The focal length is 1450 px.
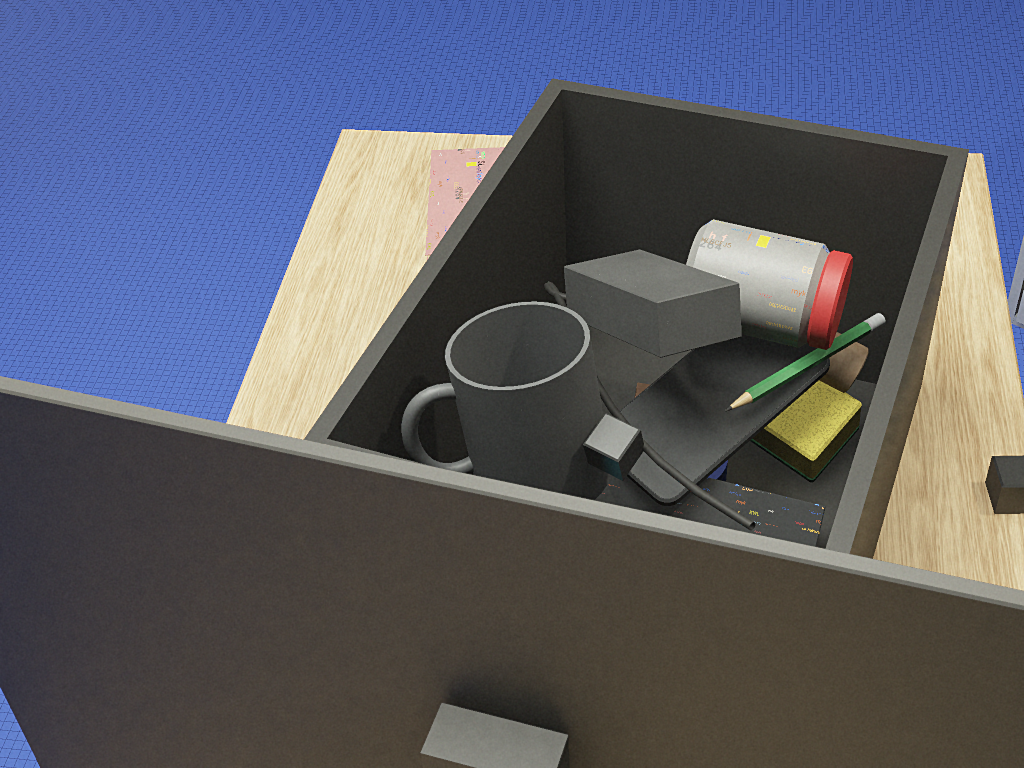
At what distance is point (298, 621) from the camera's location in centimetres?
60.0

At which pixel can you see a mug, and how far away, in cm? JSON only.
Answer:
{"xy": [521, 417], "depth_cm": 83.3}

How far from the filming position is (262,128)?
3.01 m

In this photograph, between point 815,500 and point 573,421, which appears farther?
point 815,500

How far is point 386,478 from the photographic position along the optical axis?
1.696 feet

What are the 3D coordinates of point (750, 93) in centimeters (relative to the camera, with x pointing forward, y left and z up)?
(302.0, -49.7, 60.5)

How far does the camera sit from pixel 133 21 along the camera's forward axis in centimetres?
336.4

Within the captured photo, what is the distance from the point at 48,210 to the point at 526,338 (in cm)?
216.2

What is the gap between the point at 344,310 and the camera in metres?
1.23

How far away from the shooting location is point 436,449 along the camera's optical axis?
3.205ft

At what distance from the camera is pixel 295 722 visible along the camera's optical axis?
659 millimetres

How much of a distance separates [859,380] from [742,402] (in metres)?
0.21

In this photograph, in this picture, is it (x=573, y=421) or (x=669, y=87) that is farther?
(x=669, y=87)

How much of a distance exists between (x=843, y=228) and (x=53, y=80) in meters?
2.54

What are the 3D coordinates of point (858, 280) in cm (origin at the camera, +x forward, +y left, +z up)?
(106.8, -25.5, 7.6)

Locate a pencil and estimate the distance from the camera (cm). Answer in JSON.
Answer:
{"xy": [808, 361], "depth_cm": 97.9}

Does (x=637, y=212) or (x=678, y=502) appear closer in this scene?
(x=678, y=502)

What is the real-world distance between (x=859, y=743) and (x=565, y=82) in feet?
2.10

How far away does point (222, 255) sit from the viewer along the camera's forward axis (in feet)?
8.87
